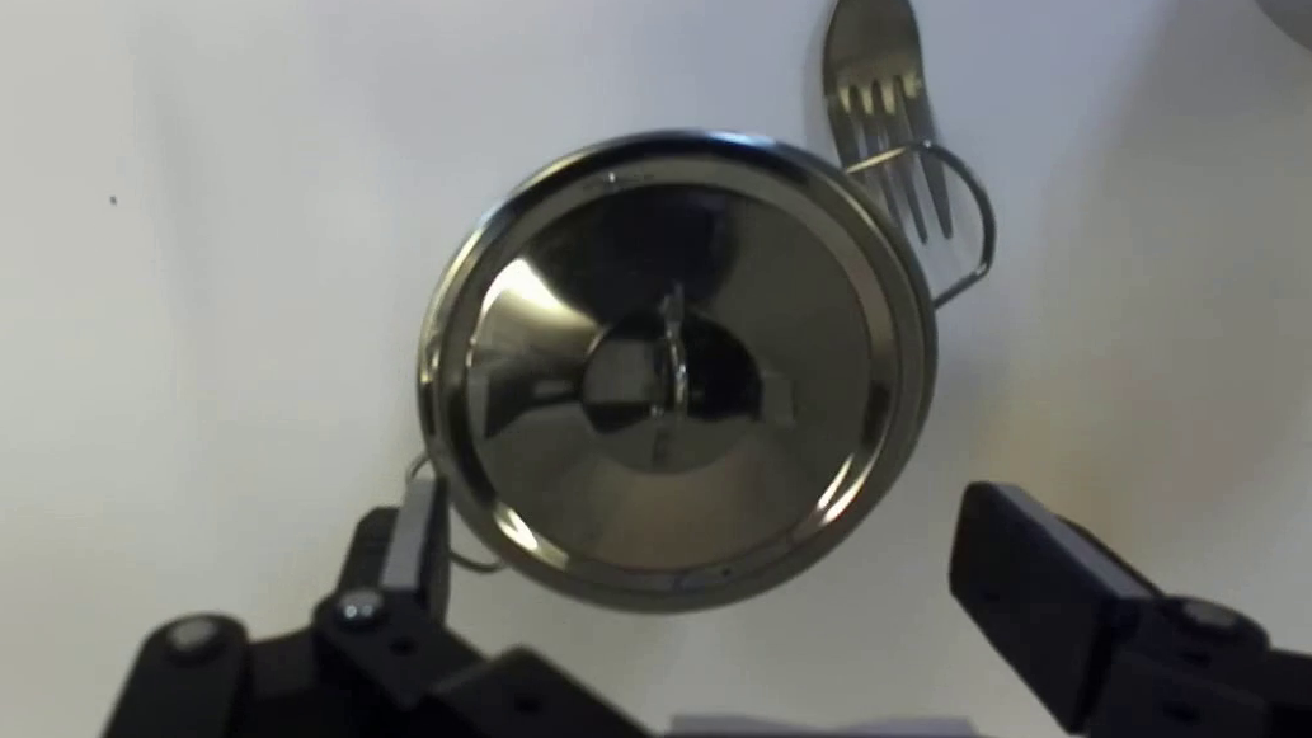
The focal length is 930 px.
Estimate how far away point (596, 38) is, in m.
0.227
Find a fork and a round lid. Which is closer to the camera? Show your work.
Fork: pixel (880, 116), depth ~ 22.8 cm
Round lid: pixel (677, 338), depth ~ 17.5 cm
Compare the depths: 17.5 < 22.8
Closer to the camera: round lid
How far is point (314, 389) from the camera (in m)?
0.253
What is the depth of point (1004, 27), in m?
0.226
